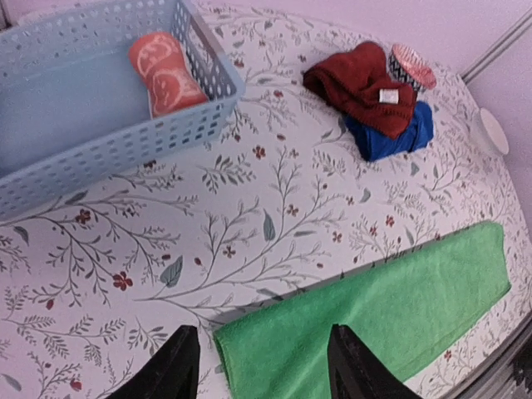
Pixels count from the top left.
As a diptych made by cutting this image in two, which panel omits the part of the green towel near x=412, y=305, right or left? left
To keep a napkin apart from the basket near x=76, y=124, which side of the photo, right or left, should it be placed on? right
